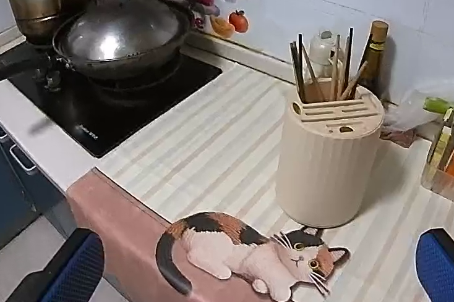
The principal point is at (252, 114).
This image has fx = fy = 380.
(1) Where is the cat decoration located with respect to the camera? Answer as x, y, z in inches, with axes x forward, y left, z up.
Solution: (22.0, 0.1, -8.2)
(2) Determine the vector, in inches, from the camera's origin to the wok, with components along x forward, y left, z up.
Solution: (30.5, 11.2, 7.0)
